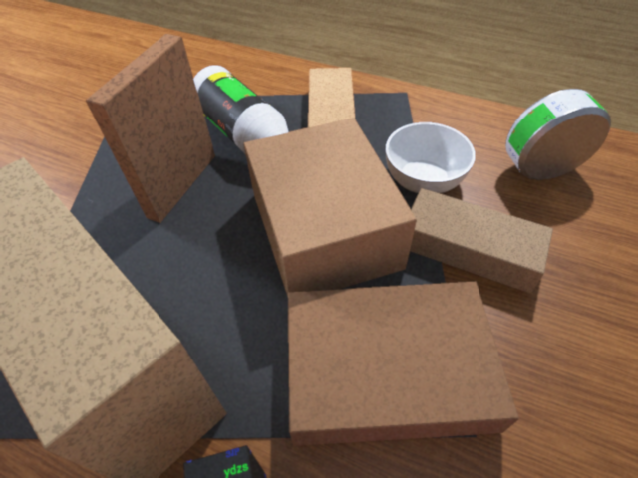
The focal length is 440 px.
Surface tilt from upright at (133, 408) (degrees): 0
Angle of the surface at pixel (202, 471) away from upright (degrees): 90
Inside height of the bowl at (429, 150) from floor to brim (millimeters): 34
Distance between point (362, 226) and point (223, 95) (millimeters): 230
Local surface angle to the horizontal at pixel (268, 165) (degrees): 0
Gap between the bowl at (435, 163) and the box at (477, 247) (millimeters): 4
